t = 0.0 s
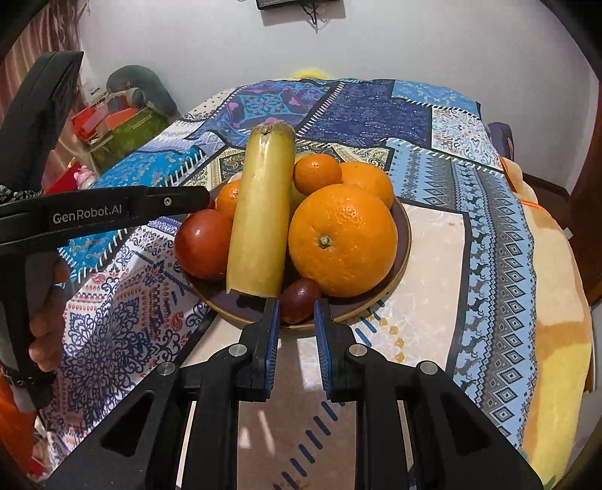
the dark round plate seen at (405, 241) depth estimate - 16 centimetres.
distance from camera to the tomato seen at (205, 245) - 14 centimetres.
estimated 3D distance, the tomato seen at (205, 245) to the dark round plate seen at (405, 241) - 14 centimetres.
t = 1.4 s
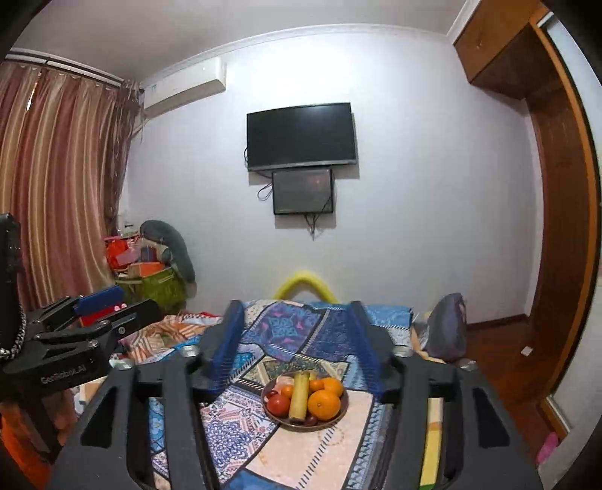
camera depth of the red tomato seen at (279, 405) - 39 centimetres.
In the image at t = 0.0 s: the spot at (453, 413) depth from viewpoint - 4 centimetres.
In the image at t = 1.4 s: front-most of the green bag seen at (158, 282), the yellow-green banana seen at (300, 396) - The yellow-green banana.
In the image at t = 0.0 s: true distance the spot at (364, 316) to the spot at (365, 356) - 7 centimetres.
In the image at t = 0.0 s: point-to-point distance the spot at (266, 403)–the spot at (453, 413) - 11 centimetres.
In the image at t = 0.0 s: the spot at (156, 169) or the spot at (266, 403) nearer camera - The spot at (266, 403).
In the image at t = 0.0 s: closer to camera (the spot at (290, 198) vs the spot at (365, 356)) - The spot at (365, 356).
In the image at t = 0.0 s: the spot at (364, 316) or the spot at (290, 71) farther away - The spot at (290, 71).
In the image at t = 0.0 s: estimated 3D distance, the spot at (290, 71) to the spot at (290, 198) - 121 centimetres.
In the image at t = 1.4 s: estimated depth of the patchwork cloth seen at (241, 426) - 37 centimetres.
